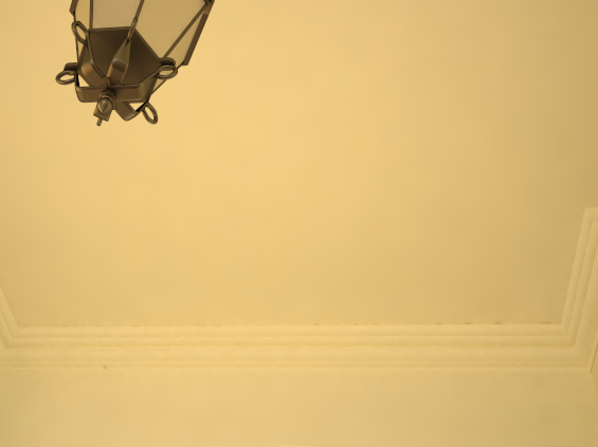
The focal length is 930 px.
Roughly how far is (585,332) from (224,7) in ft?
10.5

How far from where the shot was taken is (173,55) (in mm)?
3223

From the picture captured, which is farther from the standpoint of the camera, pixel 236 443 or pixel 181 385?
pixel 181 385

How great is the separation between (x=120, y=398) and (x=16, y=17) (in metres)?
2.69

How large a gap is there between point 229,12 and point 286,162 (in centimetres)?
100

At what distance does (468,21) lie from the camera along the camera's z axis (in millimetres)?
5437

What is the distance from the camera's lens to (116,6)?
3.08 metres

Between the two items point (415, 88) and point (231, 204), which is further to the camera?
point (231, 204)

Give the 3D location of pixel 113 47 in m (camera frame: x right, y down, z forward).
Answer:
(-0.57, -0.53, 3.04)

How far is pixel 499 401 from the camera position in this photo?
646 centimetres

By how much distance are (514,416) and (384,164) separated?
76.6 inches

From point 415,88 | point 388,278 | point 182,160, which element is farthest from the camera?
point 388,278

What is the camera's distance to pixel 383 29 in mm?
5488

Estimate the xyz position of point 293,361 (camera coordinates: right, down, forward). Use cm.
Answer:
(-3, 101, 683)

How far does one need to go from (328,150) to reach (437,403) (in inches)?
75.8

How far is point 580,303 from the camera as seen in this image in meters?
6.46

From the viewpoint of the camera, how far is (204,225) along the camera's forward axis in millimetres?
6398

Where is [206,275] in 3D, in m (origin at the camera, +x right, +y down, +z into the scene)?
(-0.65, 0.36, 6.67)

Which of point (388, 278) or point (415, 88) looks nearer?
point (415, 88)

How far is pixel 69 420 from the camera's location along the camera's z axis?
6595 millimetres

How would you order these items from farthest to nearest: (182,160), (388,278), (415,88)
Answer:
(388,278), (182,160), (415,88)

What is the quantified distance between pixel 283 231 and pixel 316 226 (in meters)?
0.23

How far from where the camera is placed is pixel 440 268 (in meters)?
6.50
